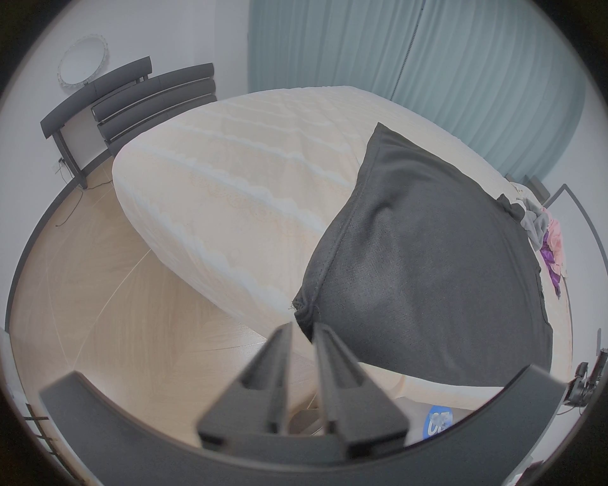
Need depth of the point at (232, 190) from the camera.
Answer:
15.6 cm
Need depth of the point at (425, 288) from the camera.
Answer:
12.2 cm
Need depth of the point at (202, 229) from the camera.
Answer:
13.8 cm
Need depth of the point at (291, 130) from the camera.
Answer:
24.7 cm
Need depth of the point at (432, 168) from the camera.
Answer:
25.8 cm
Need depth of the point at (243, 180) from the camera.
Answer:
16.4 cm
